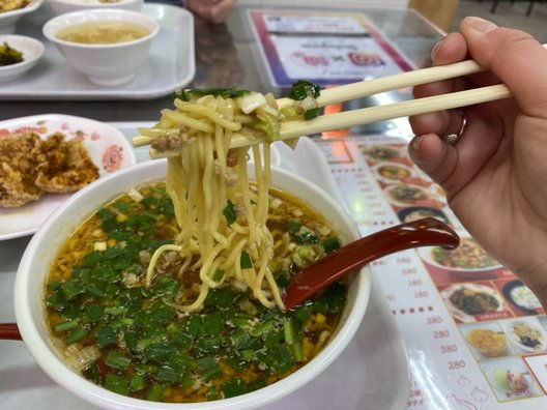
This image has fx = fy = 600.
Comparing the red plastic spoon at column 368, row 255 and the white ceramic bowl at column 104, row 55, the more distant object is the white ceramic bowl.
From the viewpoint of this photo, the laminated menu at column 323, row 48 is 73.4 cm away.
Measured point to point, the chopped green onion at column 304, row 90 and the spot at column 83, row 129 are 24.9 cm apart.
